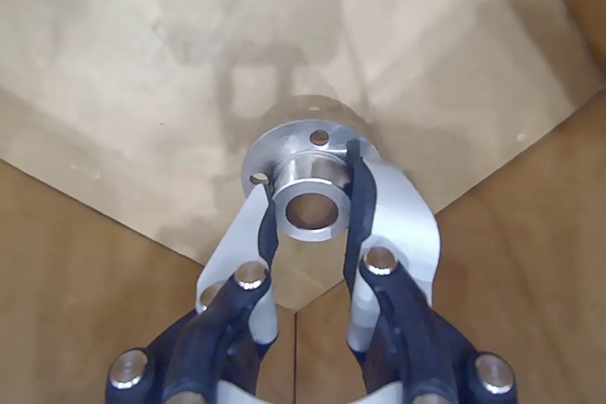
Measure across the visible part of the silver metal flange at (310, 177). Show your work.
True size ≈ 4.2 cm
Edge pixels: (247, 152), (346, 191)
Apparent size = sqrt((346 - 247)^2 + (191 - 152)^2) = 106 px
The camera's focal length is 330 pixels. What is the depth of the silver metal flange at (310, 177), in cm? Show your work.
Depth = focal length * true size / apparent size = 330 * 4.2 / 106 = 13.1 cm
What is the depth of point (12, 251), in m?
0.139
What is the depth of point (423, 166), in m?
0.165
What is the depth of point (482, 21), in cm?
12.6
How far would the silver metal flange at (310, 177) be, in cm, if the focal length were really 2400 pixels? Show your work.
Depth = focal length * true size / apparent size = 2400 * 4.2 / 106 = 95.1 cm
